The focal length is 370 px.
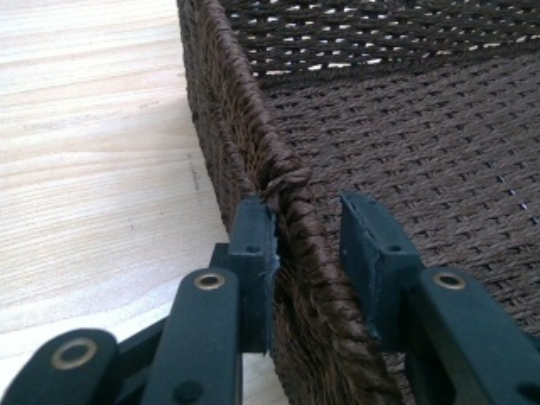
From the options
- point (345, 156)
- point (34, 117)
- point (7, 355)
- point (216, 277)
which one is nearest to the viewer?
point (216, 277)

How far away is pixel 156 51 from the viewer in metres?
0.299

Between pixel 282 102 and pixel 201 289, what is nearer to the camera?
pixel 201 289

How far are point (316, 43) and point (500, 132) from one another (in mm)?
146

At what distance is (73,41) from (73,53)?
1.5 cm

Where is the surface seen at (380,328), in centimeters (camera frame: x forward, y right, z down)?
(7.9, 2.4, 2.7)

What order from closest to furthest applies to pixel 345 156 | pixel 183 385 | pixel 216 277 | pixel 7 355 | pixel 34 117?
1. pixel 183 385
2. pixel 216 277
3. pixel 7 355
4. pixel 345 156
5. pixel 34 117

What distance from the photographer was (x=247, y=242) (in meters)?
0.080

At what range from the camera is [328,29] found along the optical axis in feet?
0.806

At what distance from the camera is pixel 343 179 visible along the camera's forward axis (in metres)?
0.222

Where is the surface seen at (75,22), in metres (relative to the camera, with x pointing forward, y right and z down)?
(0.311, -0.167, -0.154)

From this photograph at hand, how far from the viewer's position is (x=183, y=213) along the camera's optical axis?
222mm

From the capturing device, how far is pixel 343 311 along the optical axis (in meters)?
0.075

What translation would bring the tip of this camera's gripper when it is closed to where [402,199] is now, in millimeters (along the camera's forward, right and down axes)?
(106, 70, -9)

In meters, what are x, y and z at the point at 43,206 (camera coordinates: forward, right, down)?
(0.217, -0.136, 0.003)

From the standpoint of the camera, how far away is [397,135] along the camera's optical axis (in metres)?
0.247

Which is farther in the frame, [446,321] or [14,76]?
[14,76]

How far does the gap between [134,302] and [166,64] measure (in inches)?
7.51

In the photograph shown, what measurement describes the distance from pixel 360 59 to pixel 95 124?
0.196 metres

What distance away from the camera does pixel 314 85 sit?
26.3cm

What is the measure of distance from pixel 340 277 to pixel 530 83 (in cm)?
30.7

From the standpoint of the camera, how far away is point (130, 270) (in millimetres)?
201

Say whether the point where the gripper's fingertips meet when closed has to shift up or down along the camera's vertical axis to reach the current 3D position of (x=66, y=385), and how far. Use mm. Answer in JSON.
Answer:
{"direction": "down", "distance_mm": 18}

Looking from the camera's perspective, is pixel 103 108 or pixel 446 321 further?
pixel 103 108

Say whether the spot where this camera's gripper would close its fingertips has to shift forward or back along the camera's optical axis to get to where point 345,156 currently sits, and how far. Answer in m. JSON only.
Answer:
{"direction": "forward", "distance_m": 0.119}

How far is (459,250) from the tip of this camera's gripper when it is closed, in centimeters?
13.6
